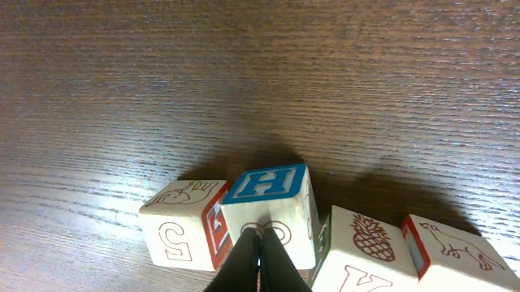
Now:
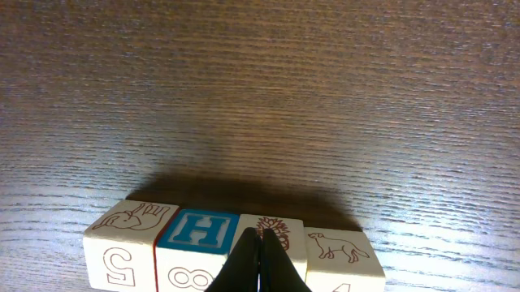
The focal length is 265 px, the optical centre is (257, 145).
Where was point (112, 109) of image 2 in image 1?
[42, 100]
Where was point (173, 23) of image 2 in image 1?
[69, 22]
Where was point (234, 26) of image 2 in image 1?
[114, 21]
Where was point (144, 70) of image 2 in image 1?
[57, 65]
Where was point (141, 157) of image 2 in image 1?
[70, 141]
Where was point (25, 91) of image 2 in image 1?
out of view
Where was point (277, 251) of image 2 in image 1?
on the gripper
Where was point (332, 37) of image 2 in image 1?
[195, 23]
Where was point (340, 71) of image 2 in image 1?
[208, 56]
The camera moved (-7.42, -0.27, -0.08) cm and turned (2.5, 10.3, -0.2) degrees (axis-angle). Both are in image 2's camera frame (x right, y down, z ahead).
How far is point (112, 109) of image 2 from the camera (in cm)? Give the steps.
Match in image 1: (42, 100)
Lens distortion: small
With the camera's turn undone = (42, 100) rotated by (-2.5, -10.3, 0.2) degrees = (-49, 103)
Shift in x = -49 - 112 = -161 px
Pixels from centre = -49 - 257 = -306 px
Depth = (focal length × move right - pixels from centre × move ahead) / shift = (265 × (-7.42) - (-306) × (-0.08)) / (-161) = (-1966.3 - 24.48) / (-161) = -1990.78 / (-161) = 12.4 cm
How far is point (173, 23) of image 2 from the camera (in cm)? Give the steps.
Match in image 1: (69, 22)
Lens distortion: small
With the camera's turn undone = (69, 22) rotated by (-2.5, -10.3, 0.2) degrees = (-8, 16)
Shift in x = -8 - 173 = -181 px
Pixels from centre = -8 - 257 = -265 px
Depth = (focal length × move right - pixels from centre × move ahead) / shift = (265 × (-7.42) - (-265) × (-0.08)) / (-181) = (-1966.3 - 21.2) / (-181) = -1987.5 / (-181) = 11.0 cm
